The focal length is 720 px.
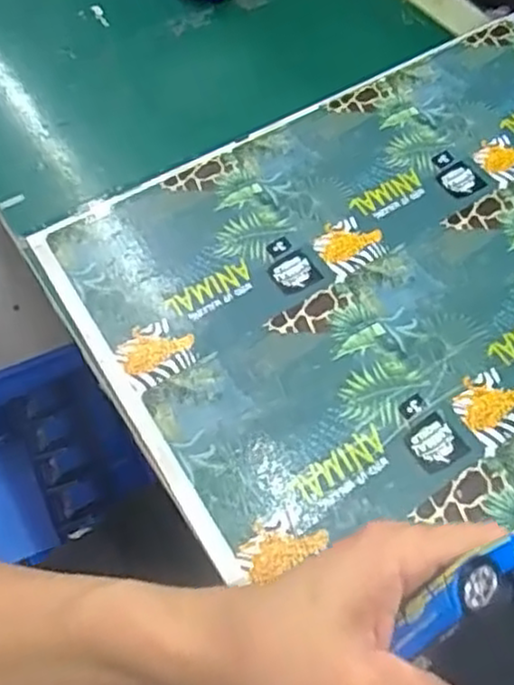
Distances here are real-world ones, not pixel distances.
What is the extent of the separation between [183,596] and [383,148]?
1.146ft

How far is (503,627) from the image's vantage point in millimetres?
274

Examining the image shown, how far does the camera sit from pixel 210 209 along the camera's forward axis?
19.81 inches

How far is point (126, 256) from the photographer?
0.487m

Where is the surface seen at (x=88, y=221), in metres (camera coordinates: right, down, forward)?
(-0.117, -0.086, 0.502)

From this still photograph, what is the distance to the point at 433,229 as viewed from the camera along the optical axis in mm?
482

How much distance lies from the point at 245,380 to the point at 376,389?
0.255 ft

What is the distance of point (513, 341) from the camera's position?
17.08 inches

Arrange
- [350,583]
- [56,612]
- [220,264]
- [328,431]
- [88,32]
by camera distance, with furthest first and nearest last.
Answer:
[88,32] > [220,264] > [328,431] > [56,612] > [350,583]

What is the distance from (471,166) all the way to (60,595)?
0.383 meters

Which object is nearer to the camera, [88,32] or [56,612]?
[56,612]

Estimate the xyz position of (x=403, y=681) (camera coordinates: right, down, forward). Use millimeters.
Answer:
(54, 120, 272)

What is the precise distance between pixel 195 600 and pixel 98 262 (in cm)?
25.0

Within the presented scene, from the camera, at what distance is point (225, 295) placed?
1.526 feet

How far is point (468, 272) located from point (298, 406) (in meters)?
0.147

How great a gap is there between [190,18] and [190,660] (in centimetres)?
52.3

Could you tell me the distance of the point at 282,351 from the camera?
44.3 cm

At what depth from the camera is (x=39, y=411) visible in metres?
1.080

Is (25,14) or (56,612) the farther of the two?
(25,14)

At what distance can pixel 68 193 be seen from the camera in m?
0.517

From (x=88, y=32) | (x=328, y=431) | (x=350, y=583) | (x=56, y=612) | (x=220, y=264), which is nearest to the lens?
(x=350, y=583)

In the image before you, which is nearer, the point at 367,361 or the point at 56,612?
the point at 56,612

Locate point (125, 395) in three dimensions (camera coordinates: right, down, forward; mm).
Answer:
(-77, 28, 436)
